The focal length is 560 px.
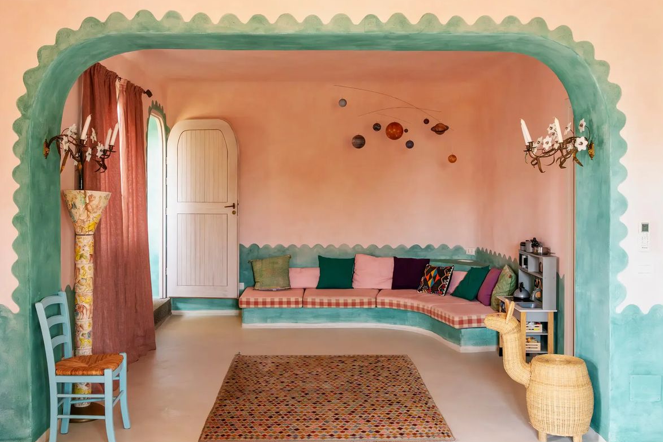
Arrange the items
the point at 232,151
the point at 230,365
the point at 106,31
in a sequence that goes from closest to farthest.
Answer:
the point at 106,31 → the point at 230,365 → the point at 232,151

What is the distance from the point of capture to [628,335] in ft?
11.5

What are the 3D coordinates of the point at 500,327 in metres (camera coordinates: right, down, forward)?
(1.16, 0.73, 3.86)

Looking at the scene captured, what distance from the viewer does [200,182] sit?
24.0 feet

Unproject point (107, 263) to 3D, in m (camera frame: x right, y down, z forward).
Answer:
(-1.89, 0.36, 4.74)

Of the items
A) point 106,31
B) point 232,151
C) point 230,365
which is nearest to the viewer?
point 106,31

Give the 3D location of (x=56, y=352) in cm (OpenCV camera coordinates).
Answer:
(-187, 89, 382)

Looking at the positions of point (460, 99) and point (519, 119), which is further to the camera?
point (460, 99)

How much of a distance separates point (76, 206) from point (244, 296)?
3066mm

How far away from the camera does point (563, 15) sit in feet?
11.2

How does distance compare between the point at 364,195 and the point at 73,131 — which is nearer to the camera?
the point at 73,131

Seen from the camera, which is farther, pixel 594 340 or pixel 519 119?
pixel 519 119

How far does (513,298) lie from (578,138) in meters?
2.03

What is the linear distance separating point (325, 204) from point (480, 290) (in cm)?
233

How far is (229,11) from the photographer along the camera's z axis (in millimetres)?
3395

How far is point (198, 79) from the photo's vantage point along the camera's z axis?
724cm

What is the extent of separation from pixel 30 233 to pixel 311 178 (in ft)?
14.2

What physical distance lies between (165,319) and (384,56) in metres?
4.13

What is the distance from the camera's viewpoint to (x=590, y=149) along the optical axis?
12.0 feet

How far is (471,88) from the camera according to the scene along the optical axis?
7.37 meters

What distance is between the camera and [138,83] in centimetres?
616

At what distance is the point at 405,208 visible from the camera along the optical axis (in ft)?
24.5

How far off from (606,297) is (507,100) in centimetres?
324
